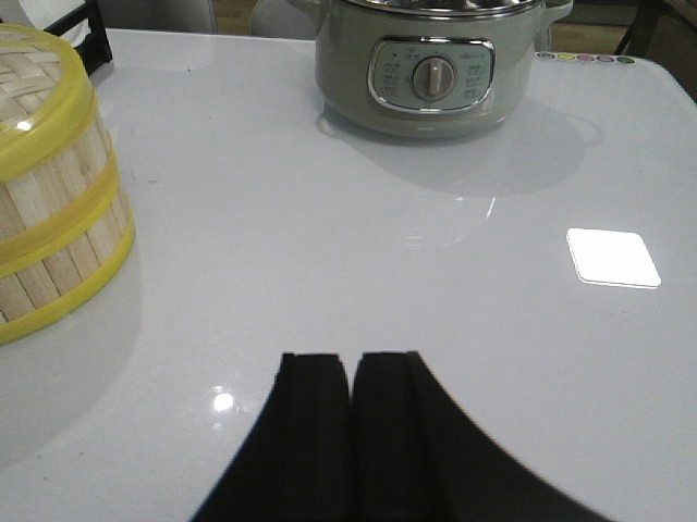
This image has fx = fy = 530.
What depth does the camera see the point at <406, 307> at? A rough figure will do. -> Estimated at 39 cm.
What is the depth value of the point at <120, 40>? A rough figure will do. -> The point at <120, 40> sits about 79 cm away.
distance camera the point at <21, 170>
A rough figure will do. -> Close to 32 cm.
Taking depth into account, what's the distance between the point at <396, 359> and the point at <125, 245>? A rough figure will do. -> Just about 37 cm.
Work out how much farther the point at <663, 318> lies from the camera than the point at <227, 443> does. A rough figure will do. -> Estimated 8 cm.
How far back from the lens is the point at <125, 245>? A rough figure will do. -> Roughly 43 cm from the viewpoint.
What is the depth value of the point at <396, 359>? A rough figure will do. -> Depth: 11 cm.
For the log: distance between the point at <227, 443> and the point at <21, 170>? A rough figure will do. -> They're about 20 cm apart.
